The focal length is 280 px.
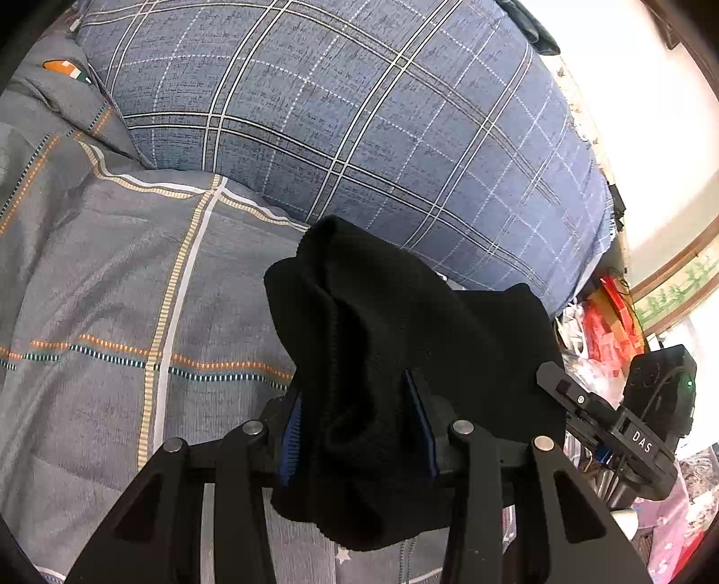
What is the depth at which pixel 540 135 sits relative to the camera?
13.23 inches

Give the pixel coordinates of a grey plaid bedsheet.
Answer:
(113, 279)

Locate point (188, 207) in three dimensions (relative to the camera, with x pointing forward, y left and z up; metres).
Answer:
(0.236, 0.175, 0.097)

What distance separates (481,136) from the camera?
0.322 metres

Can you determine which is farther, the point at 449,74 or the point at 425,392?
the point at 449,74

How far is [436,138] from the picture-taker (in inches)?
12.31

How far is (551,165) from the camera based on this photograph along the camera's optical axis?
0.379m

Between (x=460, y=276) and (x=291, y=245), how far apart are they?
0.346m

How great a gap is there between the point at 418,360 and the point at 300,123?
0.917 ft

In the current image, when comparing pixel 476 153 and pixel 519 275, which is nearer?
pixel 476 153

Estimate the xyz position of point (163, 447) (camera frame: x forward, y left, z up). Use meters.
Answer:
(0.061, 0.060, -0.045)

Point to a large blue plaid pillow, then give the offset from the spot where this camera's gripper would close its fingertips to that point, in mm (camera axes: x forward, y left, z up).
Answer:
[360,112], offset (140, -3, 255)

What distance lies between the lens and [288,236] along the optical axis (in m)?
0.312

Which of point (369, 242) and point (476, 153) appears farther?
point (476, 153)

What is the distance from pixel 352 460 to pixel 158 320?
17.6 cm

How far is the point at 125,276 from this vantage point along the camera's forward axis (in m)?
0.167

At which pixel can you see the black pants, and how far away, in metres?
(405, 342), 0.131 metres

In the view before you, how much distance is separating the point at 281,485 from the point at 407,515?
6.9 cm

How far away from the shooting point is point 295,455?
0.261 ft

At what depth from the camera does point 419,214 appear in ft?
1.273
